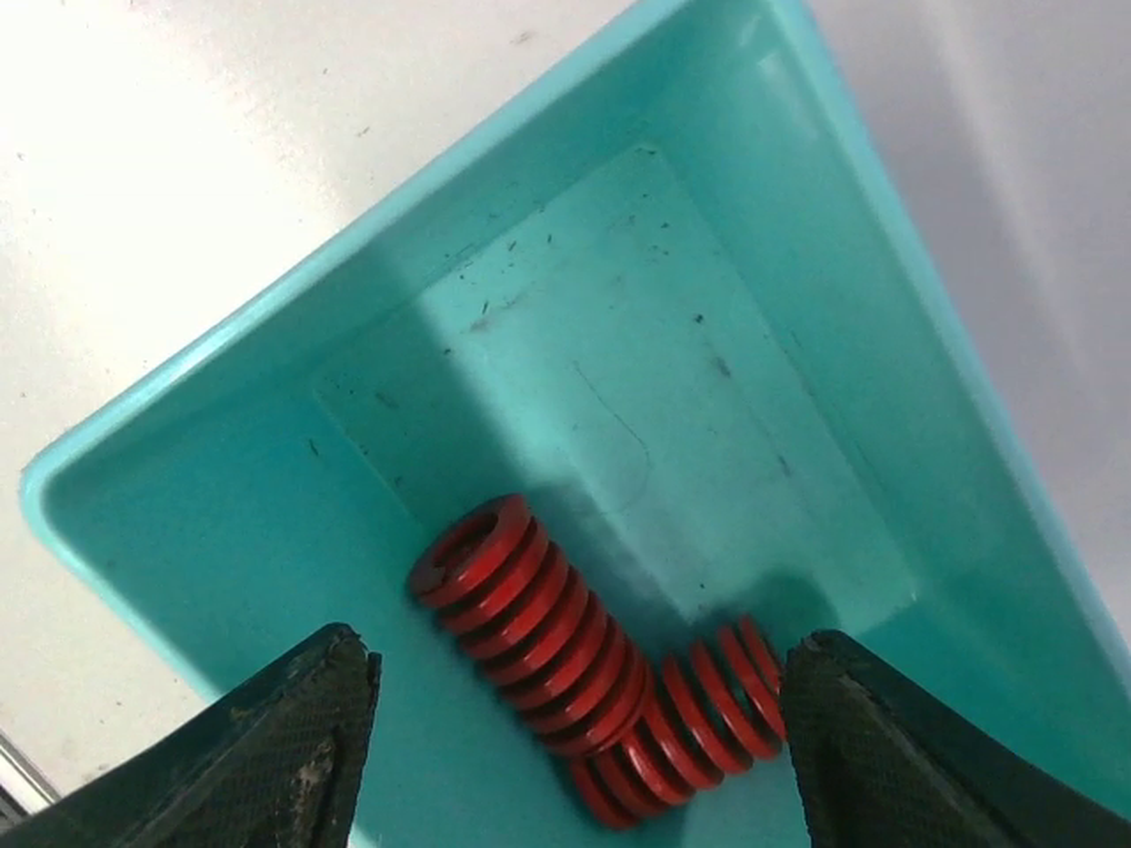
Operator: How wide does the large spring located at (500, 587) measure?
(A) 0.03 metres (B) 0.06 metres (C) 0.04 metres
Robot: (A)
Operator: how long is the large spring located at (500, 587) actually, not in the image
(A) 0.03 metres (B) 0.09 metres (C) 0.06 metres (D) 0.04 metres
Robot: (C)
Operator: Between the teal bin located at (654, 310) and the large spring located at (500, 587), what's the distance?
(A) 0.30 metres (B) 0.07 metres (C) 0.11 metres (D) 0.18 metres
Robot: (B)
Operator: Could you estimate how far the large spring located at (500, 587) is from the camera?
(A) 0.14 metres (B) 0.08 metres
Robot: (A)
